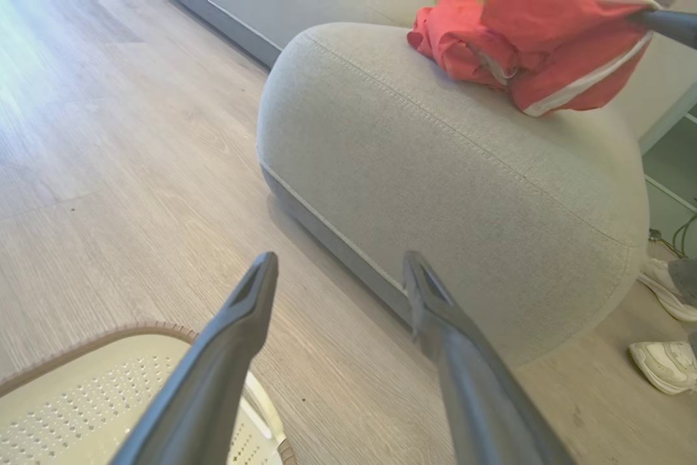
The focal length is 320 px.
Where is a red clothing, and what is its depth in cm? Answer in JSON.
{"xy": [521, 38], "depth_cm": 33.0}
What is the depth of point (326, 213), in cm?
50.5
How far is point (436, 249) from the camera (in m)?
0.403
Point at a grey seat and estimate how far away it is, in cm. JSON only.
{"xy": [455, 181], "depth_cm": 36.2}
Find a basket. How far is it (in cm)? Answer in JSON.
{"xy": [69, 400], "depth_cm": 27.2}
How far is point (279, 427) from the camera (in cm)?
26.2
